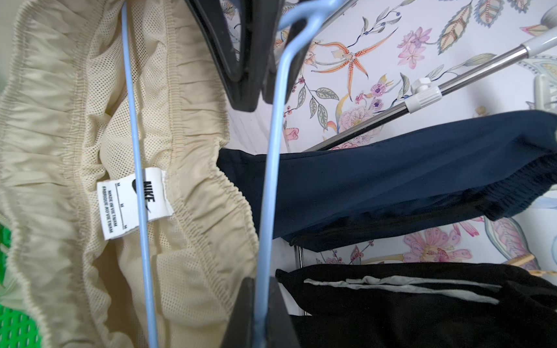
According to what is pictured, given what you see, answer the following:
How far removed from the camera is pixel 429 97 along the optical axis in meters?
0.40

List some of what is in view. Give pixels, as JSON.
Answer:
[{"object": "pale blue hanger", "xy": [269, 183]}]

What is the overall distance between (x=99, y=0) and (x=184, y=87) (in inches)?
2.55

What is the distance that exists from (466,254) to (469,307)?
0.986ft

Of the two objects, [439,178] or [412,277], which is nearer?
[439,178]

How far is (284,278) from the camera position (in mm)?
498

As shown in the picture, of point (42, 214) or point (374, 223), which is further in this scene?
point (374, 223)

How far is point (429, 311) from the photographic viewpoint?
29.7 centimetres

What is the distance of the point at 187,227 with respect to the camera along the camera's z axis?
0.12 m

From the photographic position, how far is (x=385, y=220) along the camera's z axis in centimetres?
40.8

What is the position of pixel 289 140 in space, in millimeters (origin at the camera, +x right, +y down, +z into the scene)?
(36, -118, 810)

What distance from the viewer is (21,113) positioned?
4.28 inches

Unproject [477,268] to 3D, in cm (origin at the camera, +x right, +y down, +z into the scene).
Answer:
(28.0, 12.4, 34.2)

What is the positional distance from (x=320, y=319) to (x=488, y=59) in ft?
2.02

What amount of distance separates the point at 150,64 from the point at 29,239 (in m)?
0.11

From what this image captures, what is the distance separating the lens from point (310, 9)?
0.08 meters

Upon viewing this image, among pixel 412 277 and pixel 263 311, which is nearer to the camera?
pixel 263 311

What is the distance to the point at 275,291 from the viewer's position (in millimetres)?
84
